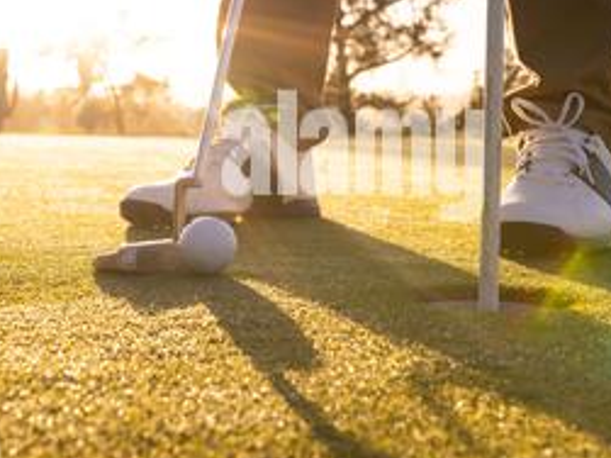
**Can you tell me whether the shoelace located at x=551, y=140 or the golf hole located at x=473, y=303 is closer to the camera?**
the golf hole

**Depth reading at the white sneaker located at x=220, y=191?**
~5.6 feet

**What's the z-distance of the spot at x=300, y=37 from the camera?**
~6.0 feet

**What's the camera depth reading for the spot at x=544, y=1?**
~5.3 feet

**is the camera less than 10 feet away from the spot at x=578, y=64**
yes

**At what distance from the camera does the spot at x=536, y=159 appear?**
~5.2 feet

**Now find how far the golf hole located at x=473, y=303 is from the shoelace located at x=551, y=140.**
~1.3 feet

